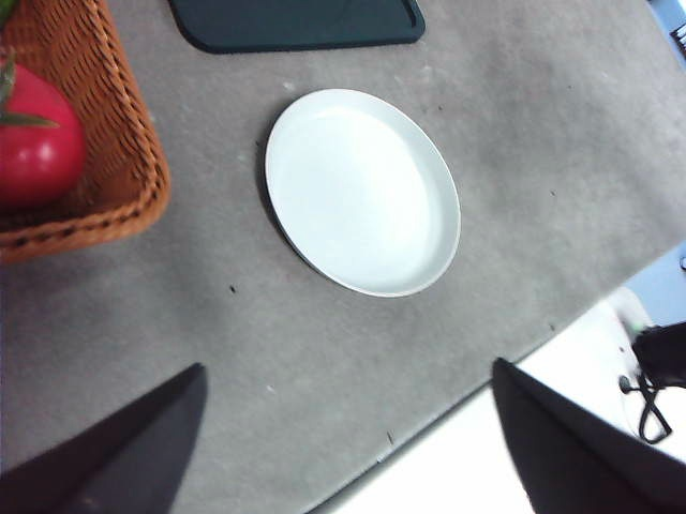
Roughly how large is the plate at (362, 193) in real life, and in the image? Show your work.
Real size ≈ 18.8 cm
Opposite edges: (294, 102), (430, 284)
Size in pixels = √((430 − 294)² + (284 − 102)²) = 227 px
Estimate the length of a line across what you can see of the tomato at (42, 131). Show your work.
Real size ≈ 6.4 cm
Opposite edges: (42, 80), (42, 206)
Size in pixels = 206 − 80 = 126 px
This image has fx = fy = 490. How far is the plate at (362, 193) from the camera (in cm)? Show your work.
Depth = focal length × real size / size in pixels = 490 × 18.8 / 227 = 40.6 cm
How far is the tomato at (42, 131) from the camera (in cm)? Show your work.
Depth = focal length × real size / size in pixels = 490 × 6.4 / 126 = 24.9 cm
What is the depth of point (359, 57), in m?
0.478
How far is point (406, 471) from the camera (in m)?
0.361
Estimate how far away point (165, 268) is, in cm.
32.3
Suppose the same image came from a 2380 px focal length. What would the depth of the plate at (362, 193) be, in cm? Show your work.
Depth = focal length × real size / size in pixels = 2380 × 18.8 / 227 = 197.1 cm
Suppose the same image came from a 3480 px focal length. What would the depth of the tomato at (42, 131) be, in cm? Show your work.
Depth = focal length × real size / size in pixels = 3480 × 6.4 / 126 = 176.8 cm
